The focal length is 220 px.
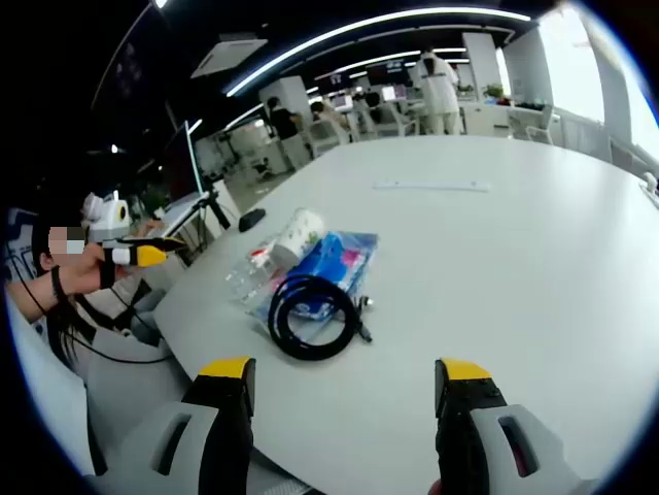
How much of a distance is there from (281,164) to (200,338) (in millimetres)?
4111

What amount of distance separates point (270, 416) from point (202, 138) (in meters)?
5.72

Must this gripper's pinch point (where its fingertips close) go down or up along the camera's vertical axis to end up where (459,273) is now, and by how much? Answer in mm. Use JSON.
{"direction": "up", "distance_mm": 32}

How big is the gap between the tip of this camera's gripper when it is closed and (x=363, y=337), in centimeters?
11.7

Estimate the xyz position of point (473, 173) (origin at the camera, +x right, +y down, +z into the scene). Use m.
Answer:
(0.357, -0.221, 0.471)

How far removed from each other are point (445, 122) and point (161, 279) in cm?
344.9

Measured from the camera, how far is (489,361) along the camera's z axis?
16.9 cm

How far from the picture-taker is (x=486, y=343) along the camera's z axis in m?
0.18

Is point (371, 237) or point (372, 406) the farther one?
point (371, 237)

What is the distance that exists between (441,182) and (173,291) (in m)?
0.78

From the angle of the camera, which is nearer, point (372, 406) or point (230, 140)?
point (372, 406)

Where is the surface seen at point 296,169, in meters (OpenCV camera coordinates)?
(-0.761, -1.542, 3.605)

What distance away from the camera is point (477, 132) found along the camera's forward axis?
221.7 cm

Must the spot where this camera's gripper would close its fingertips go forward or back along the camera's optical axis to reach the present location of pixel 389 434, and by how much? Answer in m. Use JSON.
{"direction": "forward", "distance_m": 0.023}

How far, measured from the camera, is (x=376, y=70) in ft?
7.78

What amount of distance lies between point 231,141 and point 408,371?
216.10 inches

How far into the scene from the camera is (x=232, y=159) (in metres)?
4.32

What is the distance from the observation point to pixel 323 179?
0.72m

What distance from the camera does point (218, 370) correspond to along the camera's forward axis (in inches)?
3.21

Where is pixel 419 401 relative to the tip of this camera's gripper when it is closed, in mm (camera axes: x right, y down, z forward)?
(67, 86, 40)

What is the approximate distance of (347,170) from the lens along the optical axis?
28.67 inches

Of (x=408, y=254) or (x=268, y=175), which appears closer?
(x=408, y=254)

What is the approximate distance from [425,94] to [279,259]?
276.8 centimetres

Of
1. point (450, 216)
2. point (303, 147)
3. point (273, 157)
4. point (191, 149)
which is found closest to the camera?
point (450, 216)

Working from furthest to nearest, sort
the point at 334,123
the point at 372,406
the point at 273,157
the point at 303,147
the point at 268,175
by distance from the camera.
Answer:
1. the point at 268,175
2. the point at 273,157
3. the point at 303,147
4. the point at 334,123
5. the point at 372,406

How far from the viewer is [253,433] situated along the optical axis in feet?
0.57

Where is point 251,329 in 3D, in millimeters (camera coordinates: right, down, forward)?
(-134, 112, 305)
